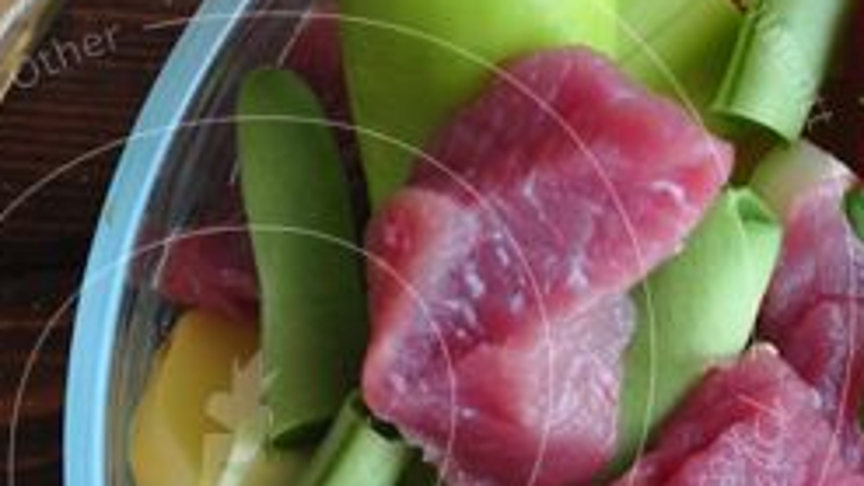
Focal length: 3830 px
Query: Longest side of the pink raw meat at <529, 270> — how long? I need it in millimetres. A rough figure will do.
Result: 55
